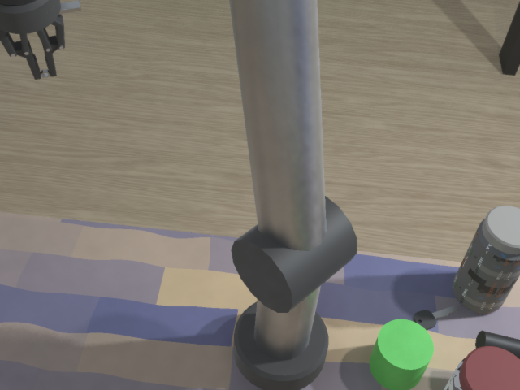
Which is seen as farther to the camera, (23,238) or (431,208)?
(431,208)

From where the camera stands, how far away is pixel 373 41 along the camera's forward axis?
2149mm

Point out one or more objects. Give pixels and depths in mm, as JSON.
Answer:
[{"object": "cylinder", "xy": [400, 354], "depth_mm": 694}]

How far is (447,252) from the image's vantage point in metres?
1.626

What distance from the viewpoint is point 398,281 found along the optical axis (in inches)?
31.95

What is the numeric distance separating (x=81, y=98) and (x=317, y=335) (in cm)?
137.1

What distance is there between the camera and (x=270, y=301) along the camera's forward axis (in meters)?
0.598

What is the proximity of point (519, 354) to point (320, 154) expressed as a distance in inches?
12.77

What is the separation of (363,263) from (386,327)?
124 millimetres

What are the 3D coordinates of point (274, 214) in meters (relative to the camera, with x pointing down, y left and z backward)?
(0.015, -0.011, -0.543)

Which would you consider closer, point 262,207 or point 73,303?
point 262,207

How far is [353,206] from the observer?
5.587 feet

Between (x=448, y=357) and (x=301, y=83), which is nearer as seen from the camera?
(x=301, y=83)

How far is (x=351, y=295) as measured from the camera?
0.796 m

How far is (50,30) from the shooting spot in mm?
2099

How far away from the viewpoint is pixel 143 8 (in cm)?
219.8

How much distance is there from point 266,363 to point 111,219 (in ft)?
3.324

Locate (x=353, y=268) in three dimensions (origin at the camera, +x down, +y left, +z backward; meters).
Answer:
(0.087, -0.110, -0.820)
